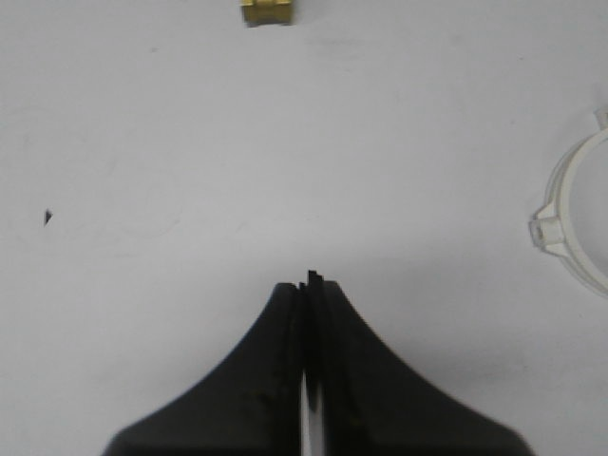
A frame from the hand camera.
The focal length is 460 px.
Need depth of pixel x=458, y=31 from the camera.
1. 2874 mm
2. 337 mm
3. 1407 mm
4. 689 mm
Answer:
2
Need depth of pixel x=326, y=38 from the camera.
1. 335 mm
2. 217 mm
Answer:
1
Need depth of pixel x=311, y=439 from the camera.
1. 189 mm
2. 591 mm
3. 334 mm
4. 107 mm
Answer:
4
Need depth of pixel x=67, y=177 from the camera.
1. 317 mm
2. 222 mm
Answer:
1
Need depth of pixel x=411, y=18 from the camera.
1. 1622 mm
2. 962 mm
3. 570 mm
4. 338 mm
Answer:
4
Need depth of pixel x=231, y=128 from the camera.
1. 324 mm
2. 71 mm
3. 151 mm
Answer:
1
